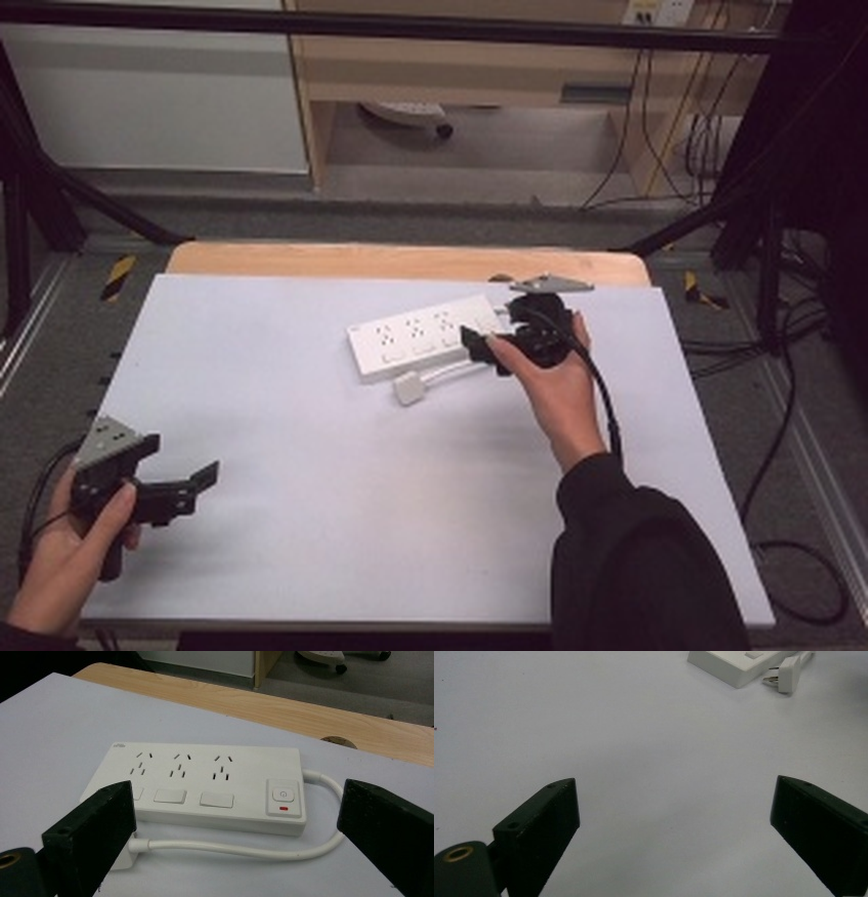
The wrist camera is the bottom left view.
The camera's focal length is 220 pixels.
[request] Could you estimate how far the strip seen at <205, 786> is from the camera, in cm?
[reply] The range from the camera to the strip seen at <205, 786> is 21.1 cm.
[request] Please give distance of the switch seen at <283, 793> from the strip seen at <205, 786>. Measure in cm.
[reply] The Euclidean distance from the switch seen at <283, 793> to the strip seen at <205, 786> measures 7.1 cm.
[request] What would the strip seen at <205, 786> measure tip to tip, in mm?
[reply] The actual length of the strip seen at <205, 786> is close to 209 mm.
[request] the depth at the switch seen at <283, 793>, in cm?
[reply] Relative to the camera, the switch seen at <283, 793> sits at a depth of 19.4 cm.
